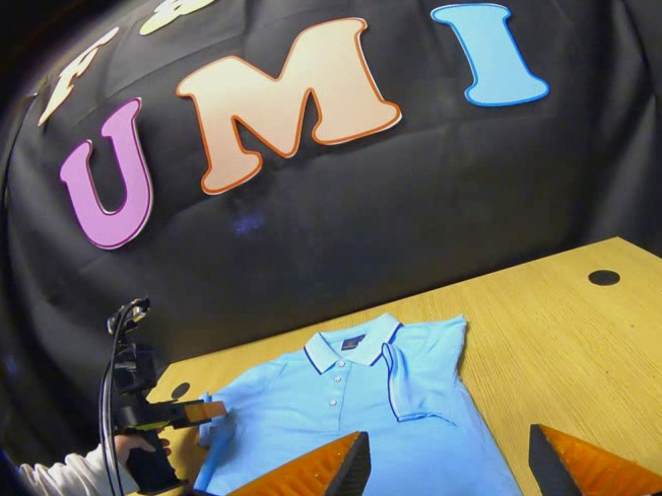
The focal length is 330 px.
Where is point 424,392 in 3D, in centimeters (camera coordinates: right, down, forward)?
(9.8, 18.4, 32.0)

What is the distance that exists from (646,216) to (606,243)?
188mm

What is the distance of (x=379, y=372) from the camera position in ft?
1.301

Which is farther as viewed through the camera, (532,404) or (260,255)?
(260,255)

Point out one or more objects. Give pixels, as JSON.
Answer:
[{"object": "white sleeve cuff", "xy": [64, 492]}]

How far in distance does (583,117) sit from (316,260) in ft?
2.016

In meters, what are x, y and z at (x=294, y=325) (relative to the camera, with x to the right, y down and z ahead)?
(-0.076, 0.166, 0.625)

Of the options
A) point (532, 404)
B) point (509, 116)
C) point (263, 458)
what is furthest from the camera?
point (509, 116)

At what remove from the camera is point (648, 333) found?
237mm

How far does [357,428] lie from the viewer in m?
0.314

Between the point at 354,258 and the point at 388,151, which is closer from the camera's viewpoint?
the point at 388,151

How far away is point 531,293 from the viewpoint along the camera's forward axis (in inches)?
17.12

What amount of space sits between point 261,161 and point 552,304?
53.2 cm

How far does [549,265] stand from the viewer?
49.3cm

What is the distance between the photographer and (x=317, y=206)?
1.807 ft

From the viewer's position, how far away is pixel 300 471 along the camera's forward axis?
0.100 metres

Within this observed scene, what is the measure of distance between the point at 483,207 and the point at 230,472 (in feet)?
1.994

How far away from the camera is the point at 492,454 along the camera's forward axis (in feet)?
0.670
